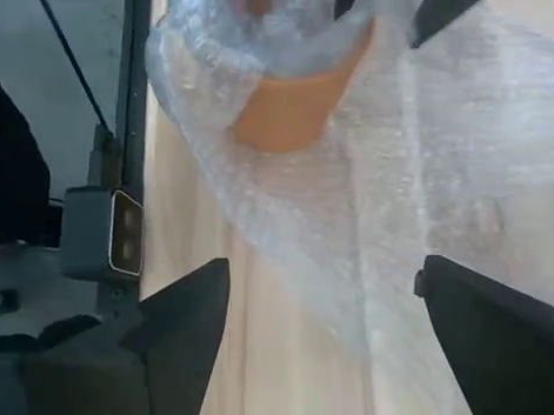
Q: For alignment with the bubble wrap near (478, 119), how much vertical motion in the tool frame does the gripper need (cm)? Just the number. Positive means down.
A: -1.6
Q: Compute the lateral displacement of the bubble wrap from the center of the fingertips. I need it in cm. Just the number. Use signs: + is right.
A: 13.5
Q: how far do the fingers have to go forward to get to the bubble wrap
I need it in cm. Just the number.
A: 19.7
